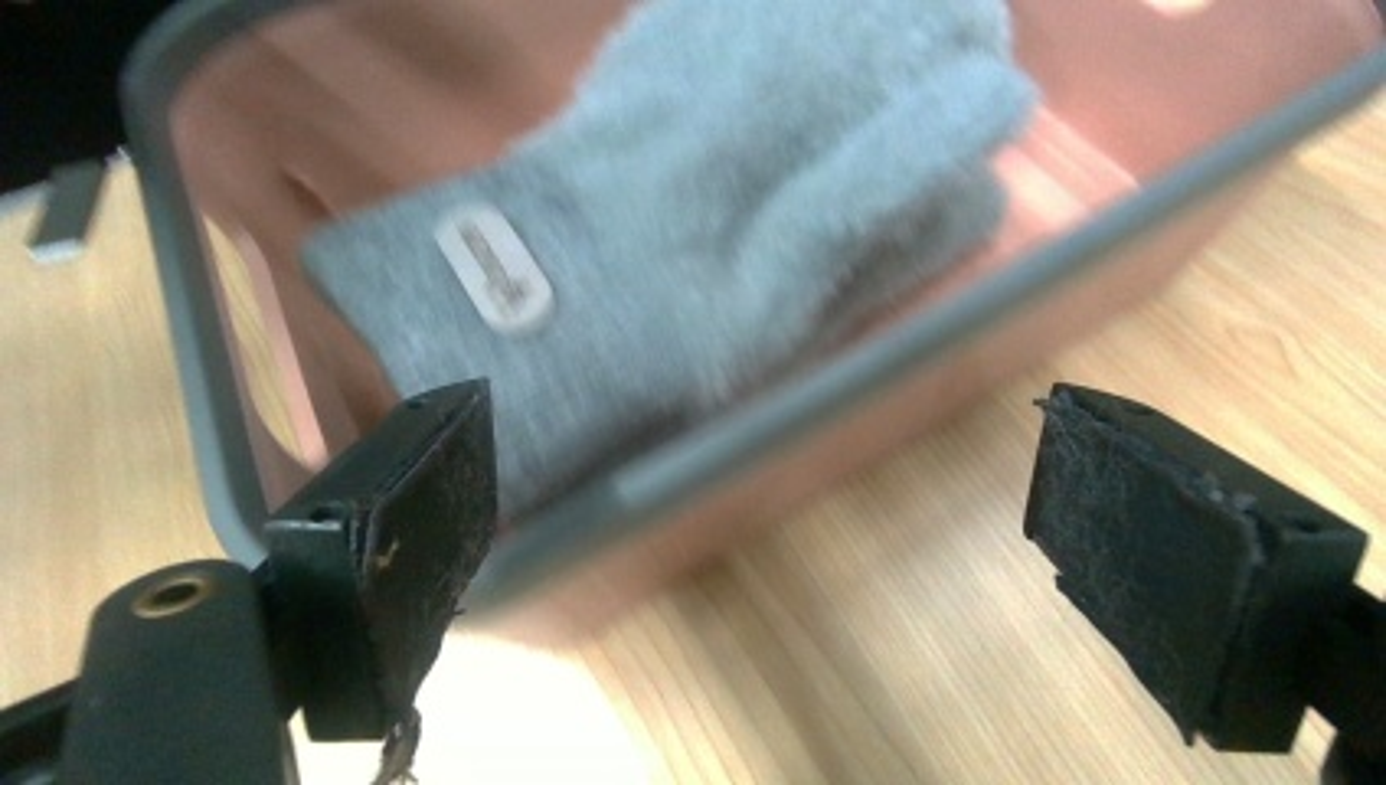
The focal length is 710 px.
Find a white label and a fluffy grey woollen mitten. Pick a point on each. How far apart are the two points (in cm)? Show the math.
White label: pixel (498, 269), depth ≈ 15.8 cm
Fluffy grey woollen mitten: pixel (619, 273), depth ≈ 16.0 cm
Offset in the image plane ≈ 2.7 cm
Depth offset = 16.0 - 15.8 = 0.2 cm
Straight-line distance = sqrt(offset in the image plane^2 + depth offset^2) = sqrt(2.7^2 + 0.2^2) = 2.7 cm
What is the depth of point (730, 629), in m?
0.18
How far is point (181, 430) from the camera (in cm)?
23.1
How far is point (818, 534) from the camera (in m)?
0.19
